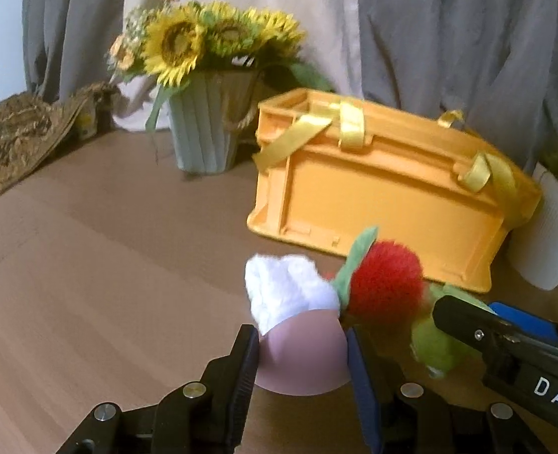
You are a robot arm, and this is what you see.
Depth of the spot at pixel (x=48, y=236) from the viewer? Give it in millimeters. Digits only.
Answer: 303
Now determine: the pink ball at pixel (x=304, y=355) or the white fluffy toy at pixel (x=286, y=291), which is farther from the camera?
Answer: white fluffy toy
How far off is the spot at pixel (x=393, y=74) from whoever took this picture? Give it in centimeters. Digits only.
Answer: 45.1
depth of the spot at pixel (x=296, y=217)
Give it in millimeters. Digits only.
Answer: 322
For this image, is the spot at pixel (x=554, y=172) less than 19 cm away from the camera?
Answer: Nope.
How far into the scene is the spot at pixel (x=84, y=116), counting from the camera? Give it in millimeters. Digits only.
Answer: 557
